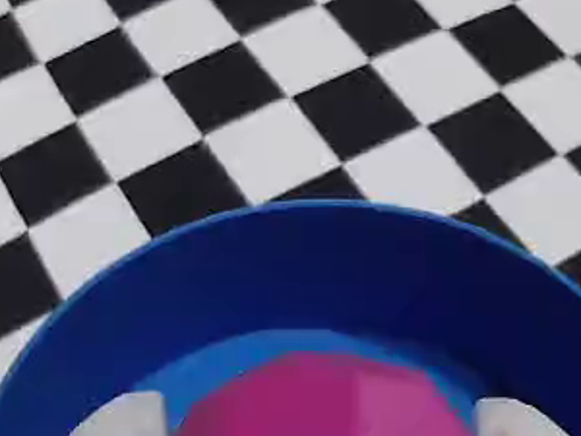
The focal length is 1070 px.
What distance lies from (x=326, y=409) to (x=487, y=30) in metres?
0.152

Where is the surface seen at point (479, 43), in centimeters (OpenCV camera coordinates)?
(4.1, -3.8, 22.7)

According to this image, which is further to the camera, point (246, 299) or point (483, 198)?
point (483, 198)

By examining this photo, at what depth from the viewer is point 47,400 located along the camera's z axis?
151 millimetres

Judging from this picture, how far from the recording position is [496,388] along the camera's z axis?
17.8 centimetres

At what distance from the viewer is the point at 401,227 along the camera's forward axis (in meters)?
0.155

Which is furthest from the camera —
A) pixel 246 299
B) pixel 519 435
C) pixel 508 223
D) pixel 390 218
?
pixel 508 223

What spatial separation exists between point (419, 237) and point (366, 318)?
29 millimetres

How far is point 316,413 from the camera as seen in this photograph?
0.315 feet

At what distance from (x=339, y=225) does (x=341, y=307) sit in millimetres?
26

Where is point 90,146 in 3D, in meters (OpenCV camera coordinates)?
(-0.041, -0.015, 0.212)

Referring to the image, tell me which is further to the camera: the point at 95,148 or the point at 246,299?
the point at 95,148

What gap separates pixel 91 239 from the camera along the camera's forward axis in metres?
0.200

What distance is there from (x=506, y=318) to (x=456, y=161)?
2.16 inches

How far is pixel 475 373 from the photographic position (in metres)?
0.180

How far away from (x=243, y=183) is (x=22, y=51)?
6.3 centimetres

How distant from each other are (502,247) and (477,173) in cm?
6.1

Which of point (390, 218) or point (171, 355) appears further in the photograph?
point (171, 355)

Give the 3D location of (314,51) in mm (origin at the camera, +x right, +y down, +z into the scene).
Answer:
(5, -36, 226)

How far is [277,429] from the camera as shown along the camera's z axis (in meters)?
0.096

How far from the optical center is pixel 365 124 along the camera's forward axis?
0.214 meters

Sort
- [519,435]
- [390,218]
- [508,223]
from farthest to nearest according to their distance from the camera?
[508,223] → [390,218] → [519,435]

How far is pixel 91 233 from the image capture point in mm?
201
